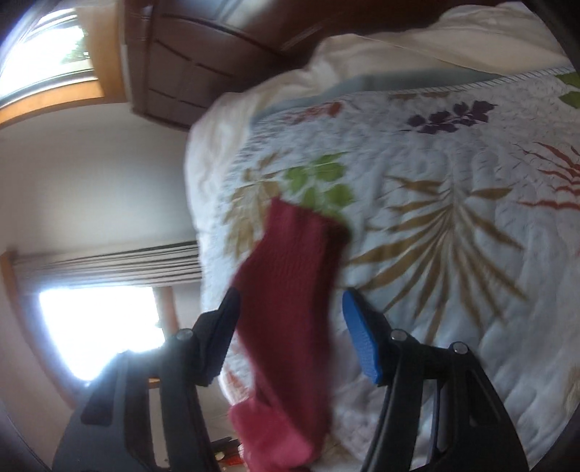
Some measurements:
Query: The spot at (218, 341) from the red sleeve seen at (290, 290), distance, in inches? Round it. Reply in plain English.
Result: It's about 3 inches.
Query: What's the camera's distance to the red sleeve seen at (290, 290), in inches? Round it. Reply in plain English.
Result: Depth: 6 inches.
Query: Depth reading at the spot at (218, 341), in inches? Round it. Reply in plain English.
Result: It's 3 inches away.
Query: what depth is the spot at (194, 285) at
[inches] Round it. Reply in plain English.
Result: Maybe 73 inches.
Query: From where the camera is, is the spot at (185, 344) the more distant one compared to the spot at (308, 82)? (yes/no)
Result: No.
